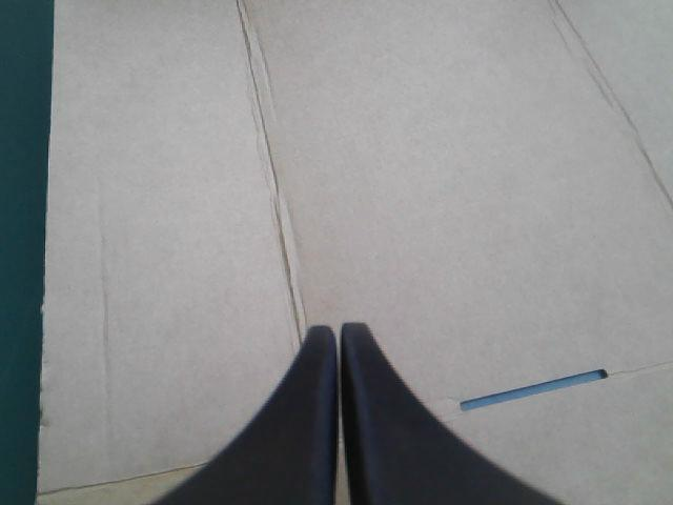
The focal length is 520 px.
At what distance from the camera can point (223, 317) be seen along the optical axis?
8.84 inches

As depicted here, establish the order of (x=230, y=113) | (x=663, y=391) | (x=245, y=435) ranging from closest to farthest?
(x=245, y=435) < (x=663, y=391) < (x=230, y=113)

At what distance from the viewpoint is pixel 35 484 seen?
0.20 meters

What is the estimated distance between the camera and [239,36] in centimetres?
29.4

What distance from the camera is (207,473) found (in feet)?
0.21

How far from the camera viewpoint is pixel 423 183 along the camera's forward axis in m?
0.24

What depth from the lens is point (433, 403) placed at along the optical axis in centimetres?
20.3

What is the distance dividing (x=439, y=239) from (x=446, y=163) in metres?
0.04

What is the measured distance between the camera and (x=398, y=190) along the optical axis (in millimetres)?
243

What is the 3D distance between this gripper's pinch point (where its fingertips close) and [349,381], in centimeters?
2.9

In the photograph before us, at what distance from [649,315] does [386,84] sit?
159 mm

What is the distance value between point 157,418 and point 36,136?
0.17m

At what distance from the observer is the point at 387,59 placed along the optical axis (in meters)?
0.28

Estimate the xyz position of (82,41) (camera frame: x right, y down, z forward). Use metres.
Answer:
(-0.144, -0.107, 0.303)

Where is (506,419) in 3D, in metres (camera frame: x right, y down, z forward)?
(0.066, 0.073, 0.198)

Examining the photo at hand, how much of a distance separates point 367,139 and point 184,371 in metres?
0.14

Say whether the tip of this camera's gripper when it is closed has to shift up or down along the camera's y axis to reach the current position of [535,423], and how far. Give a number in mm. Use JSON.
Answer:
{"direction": "down", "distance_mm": 42}

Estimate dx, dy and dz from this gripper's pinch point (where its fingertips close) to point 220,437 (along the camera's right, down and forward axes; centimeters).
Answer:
(-4.5, 5.1, 8.5)

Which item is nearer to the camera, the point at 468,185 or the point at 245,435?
the point at 245,435

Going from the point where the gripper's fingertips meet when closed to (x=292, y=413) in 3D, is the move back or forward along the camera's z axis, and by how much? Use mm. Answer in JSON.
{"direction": "back", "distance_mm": 40}

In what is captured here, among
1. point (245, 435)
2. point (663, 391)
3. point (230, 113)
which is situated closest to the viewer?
point (245, 435)

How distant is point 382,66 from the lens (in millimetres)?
275

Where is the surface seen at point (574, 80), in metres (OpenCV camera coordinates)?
(0.121, -0.073, 0.263)

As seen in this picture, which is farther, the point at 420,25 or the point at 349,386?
the point at 420,25

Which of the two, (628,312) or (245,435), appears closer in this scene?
(245,435)

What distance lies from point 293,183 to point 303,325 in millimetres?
70

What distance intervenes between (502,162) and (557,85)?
5.5cm
